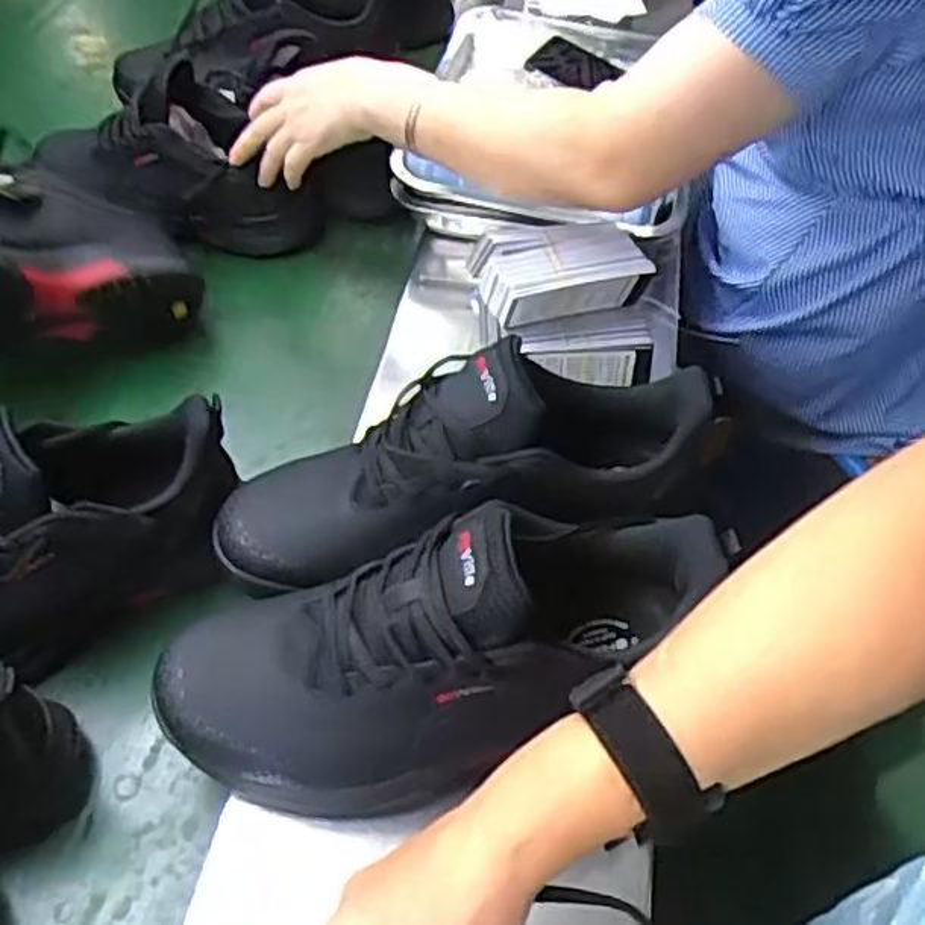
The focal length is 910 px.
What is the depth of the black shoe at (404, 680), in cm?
48.6
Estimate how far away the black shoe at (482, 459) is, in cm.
54.0
